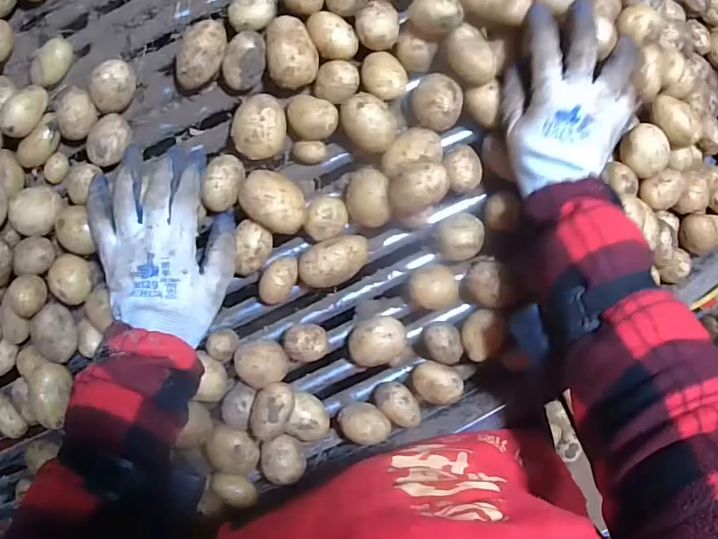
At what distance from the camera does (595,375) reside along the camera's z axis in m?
0.335

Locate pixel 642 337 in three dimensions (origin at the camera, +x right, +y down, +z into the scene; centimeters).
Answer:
(18.7, 4.9, 30.8)

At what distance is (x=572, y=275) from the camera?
0.361 metres

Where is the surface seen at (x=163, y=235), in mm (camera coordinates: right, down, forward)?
(-158, -24, 396)

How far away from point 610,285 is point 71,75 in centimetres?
51.7

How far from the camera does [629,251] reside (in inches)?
13.73

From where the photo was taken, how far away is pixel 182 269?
1.304 feet

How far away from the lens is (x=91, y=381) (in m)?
0.361

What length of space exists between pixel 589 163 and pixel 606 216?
6.3cm

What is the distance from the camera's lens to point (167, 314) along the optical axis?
0.392 meters

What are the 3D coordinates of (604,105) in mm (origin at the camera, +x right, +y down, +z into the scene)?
(201, -134, 380)

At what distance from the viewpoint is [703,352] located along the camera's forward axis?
285 millimetres

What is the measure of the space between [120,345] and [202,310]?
0.245ft

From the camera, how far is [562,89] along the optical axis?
1.239 ft

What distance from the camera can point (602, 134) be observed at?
0.388 m

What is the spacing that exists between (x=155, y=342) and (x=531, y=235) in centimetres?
30.7
